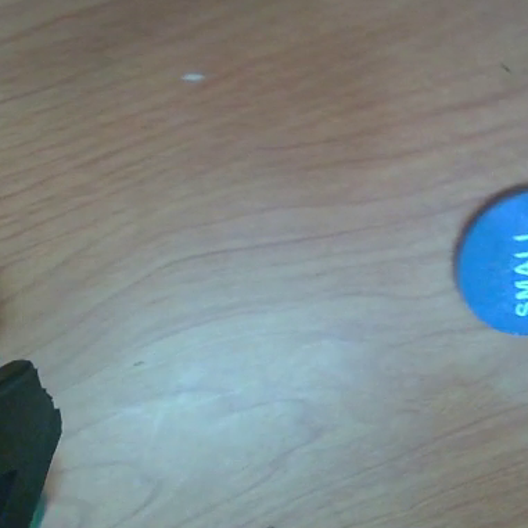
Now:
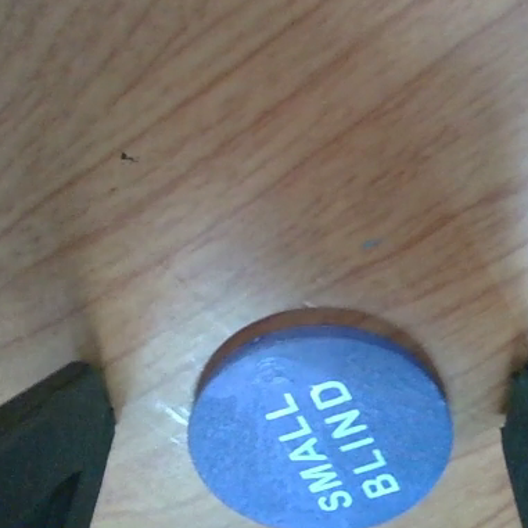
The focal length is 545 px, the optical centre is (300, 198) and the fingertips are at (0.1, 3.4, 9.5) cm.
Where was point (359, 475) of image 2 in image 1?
out of view
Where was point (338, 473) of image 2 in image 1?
out of view
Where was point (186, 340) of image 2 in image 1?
[484, 182]
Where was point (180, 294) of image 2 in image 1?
[492, 153]
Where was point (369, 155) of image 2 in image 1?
out of view
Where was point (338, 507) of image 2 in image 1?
[526, 314]
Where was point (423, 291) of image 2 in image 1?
out of view
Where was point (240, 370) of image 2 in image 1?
[512, 204]
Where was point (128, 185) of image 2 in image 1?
[498, 82]
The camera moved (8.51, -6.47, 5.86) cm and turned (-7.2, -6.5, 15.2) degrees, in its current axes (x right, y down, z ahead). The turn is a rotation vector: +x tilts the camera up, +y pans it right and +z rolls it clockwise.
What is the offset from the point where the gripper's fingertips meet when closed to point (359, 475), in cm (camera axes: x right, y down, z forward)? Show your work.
In image 1: out of view, so can't triangulate
Depth by eye ≈ 9.8 cm
Right of the camera = (x - centre x) · depth / focal length = (359 - 300) · 9.8 / 545 = 1.1 cm
Down from the camera = (y - centre y) · depth / focal length = (475 - 198) · 9.8 / 545 = 5.0 cm
From the fingertips = (right, down, depth) - fingertips = (1.1, 5.0, 9.8) - (0.1, 3.4, 9.5) = (1.0, 1.6, 0.3) cm
Between the fingers? maybe
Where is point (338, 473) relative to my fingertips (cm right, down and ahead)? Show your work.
In image 1: out of view, so can't triangulate
Depth by eye ≈ 9.8 cm
Right of the camera = (x - centre x) · depth / focal length = (338 - 300) · 9.8 / 545 = 0.7 cm
Down from the camera = (y - centre y) · depth / focal length = (473 - 198) · 9.8 / 545 = 4.9 cm
From the fingertips = (right, down, depth) - fingertips = (0.7, 4.9, 9.8) - (0.1, 3.4, 9.5) = (0.6, 1.5, 0.3) cm
Between the fingers? maybe
